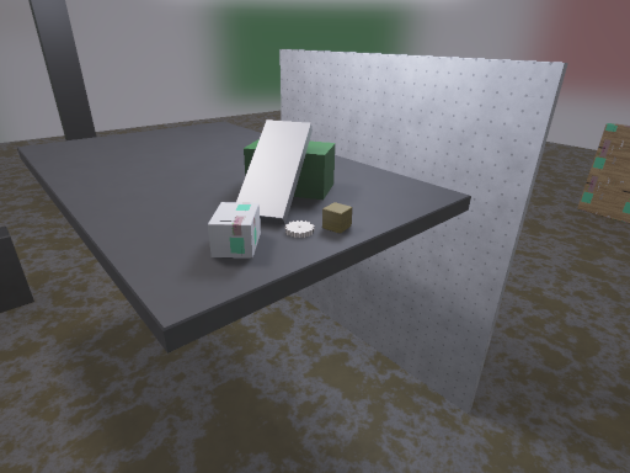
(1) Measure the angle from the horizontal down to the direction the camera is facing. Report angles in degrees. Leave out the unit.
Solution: 27
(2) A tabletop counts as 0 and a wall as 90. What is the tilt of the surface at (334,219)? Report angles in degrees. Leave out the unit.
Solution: 90
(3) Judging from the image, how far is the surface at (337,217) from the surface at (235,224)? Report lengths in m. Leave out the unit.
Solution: 0.145
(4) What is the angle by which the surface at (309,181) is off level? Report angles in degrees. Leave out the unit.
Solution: 90
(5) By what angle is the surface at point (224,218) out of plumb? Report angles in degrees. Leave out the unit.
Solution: 89
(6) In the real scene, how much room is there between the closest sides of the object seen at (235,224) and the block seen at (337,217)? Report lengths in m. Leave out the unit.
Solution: 0.086
